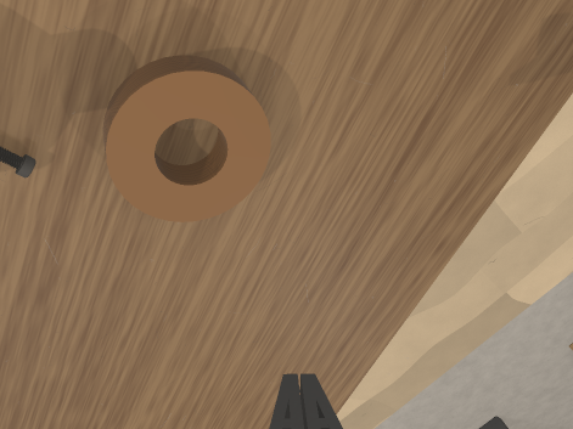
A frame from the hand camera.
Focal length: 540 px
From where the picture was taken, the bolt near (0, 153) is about 21.9 centimetres away.
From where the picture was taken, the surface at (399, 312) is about 37.5 centimetres away.
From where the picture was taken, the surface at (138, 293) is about 29.1 centimetres away.
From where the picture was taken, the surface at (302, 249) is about 31.2 centimetres away.
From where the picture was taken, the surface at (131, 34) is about 21.8 centimetres away.
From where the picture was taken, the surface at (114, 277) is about 28.0 centimetres away.
